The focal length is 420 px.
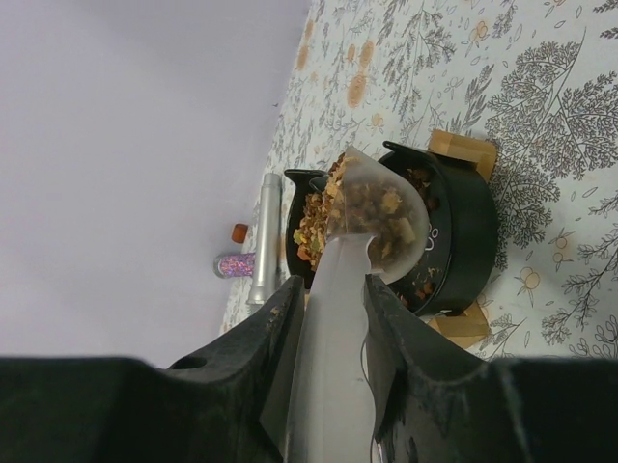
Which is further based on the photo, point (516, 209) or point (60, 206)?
point (60, 206)

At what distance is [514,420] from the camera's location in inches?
1.23

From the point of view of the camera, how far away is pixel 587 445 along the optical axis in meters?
0.028

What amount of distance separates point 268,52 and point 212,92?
111 mm

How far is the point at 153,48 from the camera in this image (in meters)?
0.630

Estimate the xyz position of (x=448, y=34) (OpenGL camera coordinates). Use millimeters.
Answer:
(119, 168, -347)

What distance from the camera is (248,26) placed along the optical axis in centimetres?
65.1

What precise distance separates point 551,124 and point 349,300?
0.653 ft

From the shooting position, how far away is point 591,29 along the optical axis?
0.233m

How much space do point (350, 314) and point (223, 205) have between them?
69.5 cm

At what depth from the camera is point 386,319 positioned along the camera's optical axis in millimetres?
102

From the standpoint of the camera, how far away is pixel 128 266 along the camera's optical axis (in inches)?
31.95

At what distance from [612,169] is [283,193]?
49.5 cm

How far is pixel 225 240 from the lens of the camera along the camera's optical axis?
33.46 inches

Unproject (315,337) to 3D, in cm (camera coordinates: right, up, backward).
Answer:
(0.2, -3.2, -12.7)

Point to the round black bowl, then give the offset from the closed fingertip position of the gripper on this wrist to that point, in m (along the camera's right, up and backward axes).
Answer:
(471, 217), offset (0.092, 0.029, -0.104)

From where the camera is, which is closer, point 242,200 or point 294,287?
point 294,287

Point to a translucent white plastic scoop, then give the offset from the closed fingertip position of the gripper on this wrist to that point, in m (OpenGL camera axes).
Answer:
(410,254), offset (0.040, 0.009, -0.049)

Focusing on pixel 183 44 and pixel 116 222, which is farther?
pixel 116 222
